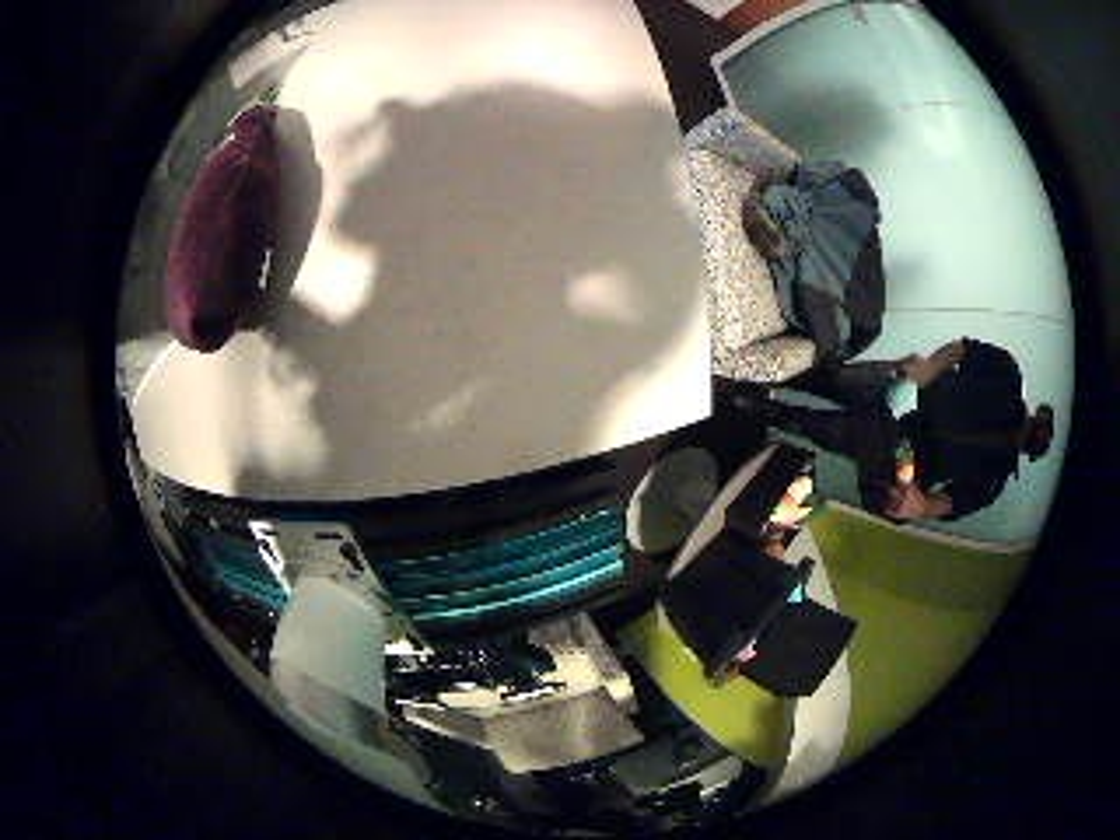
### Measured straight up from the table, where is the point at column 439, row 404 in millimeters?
approximately 0 millimeters

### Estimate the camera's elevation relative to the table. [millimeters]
approximately 152 millimeters

